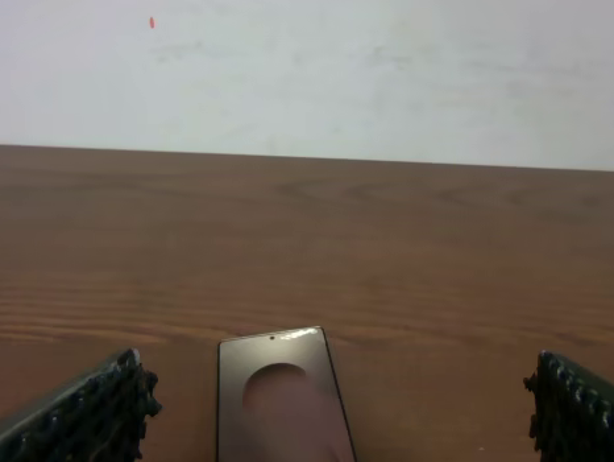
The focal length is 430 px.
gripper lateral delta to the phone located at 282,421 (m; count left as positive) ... 0.041
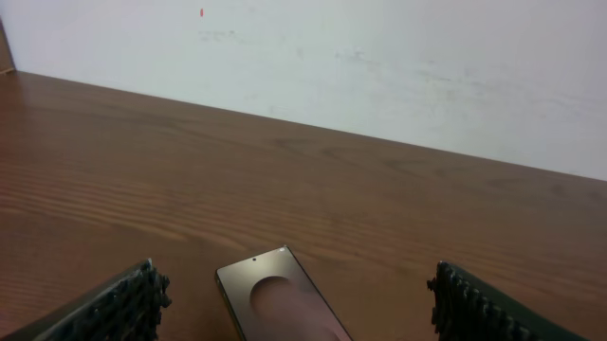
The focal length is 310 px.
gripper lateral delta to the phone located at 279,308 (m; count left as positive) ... 0.022
